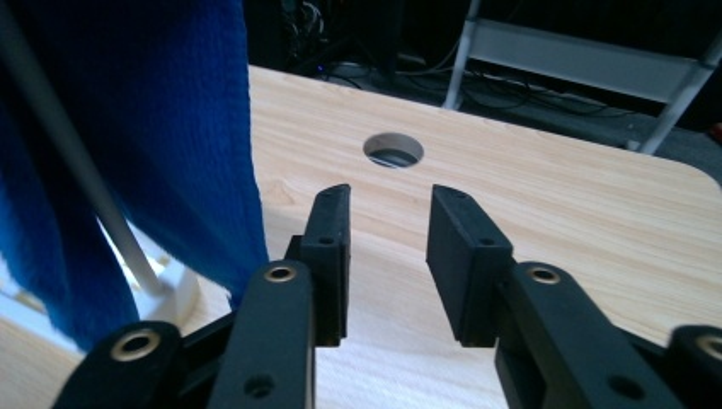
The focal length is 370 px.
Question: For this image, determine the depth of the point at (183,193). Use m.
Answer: It's roughly 0.119 m from the lens.

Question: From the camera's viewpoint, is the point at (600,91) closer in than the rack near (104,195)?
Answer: nope

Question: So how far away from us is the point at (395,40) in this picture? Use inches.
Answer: Maybe 55.0 in.

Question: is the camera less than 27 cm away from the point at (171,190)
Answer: yep

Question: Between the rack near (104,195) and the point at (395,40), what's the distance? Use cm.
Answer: 142.8 cm or so.

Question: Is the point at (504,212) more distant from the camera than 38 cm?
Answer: nope

